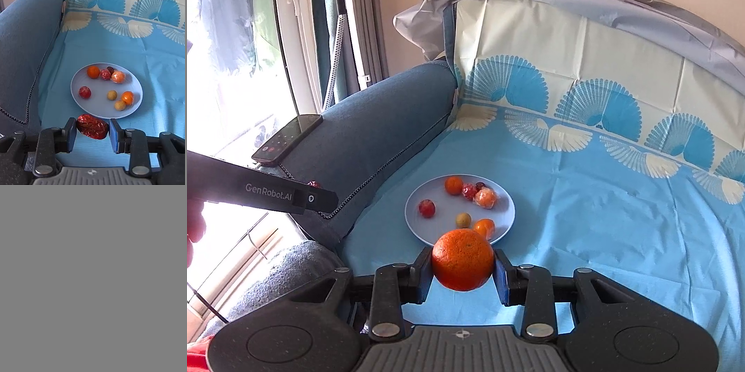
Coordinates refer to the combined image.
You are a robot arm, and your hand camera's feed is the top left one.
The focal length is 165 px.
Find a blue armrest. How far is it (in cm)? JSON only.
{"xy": [14, 49], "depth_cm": 34.2}
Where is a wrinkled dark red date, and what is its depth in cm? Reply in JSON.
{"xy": [92, 129], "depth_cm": 13.5}
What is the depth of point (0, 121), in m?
0.25
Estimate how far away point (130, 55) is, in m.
0.58
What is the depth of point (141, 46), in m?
0.63
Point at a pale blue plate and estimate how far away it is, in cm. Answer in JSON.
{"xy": [76, 89], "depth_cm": 44.5}
